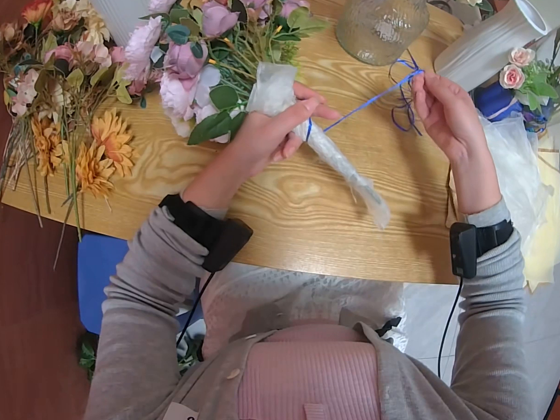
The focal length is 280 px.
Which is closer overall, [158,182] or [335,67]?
[158,182]

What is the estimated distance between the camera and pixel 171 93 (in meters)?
0.24

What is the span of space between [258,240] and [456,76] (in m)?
0.43

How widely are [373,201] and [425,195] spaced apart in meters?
0.14

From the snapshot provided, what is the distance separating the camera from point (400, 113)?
40.9 centimetres

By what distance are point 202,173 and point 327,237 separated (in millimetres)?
186

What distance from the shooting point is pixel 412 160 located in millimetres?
406

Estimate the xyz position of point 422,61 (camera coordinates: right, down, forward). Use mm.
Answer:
(256, -277, 423)

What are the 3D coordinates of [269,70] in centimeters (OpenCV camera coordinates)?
(-1.4, -13.9, 25.9)

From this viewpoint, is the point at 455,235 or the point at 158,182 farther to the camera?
the point at 158,182

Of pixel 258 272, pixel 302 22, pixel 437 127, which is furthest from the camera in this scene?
pixel 258 272

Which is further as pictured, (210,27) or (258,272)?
(258,272)

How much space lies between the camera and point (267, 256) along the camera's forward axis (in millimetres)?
377

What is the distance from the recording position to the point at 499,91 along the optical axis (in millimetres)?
370

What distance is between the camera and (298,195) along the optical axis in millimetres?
385

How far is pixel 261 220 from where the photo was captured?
1.247ft

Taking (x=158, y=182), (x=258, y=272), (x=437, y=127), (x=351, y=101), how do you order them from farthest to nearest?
(x=258, y=272)
(x=351, y=101)
(x=158, y=182)
(x=437, y=127)

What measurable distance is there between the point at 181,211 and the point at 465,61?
48.7 cm

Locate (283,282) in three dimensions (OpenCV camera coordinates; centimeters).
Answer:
(0.6, 13.9, 53.1)

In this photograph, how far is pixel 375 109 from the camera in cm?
40.7

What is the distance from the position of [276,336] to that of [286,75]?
32.1 centimetres

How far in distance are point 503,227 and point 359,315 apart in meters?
0.31

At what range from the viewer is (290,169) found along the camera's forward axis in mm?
390
